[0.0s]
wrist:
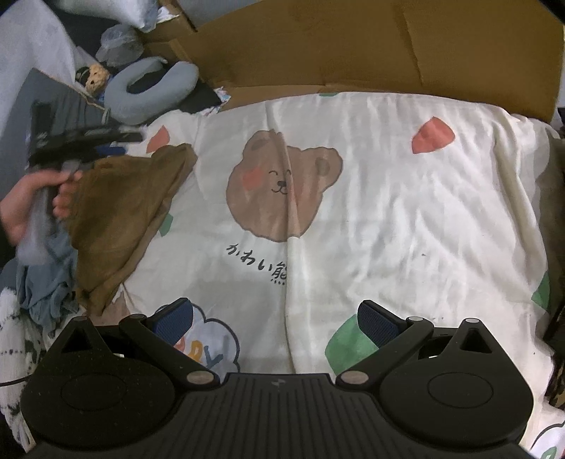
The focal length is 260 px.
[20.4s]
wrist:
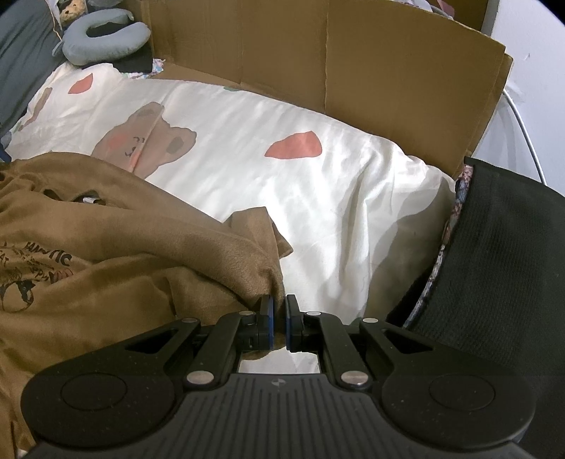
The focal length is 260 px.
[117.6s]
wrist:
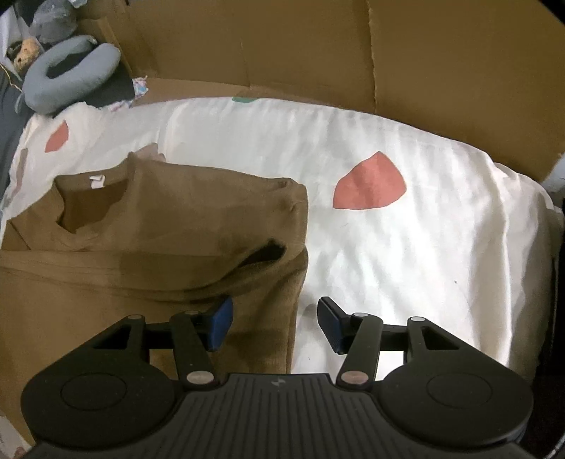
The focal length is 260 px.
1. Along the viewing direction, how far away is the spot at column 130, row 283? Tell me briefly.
Depth: 18 centimetres.
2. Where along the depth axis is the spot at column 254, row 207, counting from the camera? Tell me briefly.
Roughly 20 centimetres.
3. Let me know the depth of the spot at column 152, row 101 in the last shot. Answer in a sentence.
The spot at column 152, row 101 in the last shot sits about 42 centimetres away.
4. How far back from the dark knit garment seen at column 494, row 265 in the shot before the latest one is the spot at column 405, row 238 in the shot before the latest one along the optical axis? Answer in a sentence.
The spot at column 405, row 238 in the shot before the latest one sits 11 centimetres further back.
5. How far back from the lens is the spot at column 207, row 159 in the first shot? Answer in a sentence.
I'd say 46 centimetres.
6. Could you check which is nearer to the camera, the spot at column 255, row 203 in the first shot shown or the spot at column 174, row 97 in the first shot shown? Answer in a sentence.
The spot at column 255, row 203 in the first shot shown is closer.
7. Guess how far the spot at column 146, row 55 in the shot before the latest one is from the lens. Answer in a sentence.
The spot at column 146, row 55 in the shot before the latest one sits about 51 centimetres away.
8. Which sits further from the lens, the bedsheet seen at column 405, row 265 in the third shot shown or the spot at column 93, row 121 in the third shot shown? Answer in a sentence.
The spot at column 93, row 121 in the third shot shown, it's more distant.
